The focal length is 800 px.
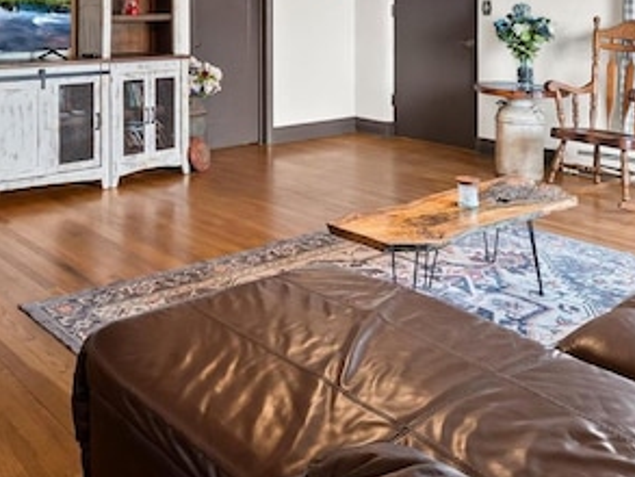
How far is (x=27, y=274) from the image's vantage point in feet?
12.2

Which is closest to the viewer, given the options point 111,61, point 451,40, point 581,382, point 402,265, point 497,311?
point 581,382

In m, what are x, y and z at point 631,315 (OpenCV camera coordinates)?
(0.80, 0.19, 2.21)

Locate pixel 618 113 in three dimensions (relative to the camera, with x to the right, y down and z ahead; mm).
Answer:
(2183, -927, 6056)

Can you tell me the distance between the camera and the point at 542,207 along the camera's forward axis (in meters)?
3.52

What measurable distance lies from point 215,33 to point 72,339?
447 cm

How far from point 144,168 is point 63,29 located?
1.16m

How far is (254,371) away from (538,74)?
5.47m

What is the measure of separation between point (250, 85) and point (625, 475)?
20.3ft

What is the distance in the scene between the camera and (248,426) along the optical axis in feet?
5.03

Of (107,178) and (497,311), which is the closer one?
(497,311)

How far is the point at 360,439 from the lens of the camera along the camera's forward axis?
4.83 ft

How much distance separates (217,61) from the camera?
6938 mm

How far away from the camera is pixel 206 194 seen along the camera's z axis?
5428mm

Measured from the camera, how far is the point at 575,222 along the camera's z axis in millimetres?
4909

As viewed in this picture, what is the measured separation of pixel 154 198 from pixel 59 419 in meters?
2.97

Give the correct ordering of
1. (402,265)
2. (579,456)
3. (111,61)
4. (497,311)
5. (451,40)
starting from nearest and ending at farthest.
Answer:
(579,456) < (497,311) < (402,265) < (111,61) < (451,40)

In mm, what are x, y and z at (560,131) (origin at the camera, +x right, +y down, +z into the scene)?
(1669, -759, 5727)

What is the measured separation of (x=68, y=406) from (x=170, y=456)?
3.38 feet

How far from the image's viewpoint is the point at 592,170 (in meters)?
6.11

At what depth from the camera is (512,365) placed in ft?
5.78

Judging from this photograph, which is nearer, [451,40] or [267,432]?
[267,432]

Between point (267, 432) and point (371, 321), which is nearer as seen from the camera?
point (267, 432)
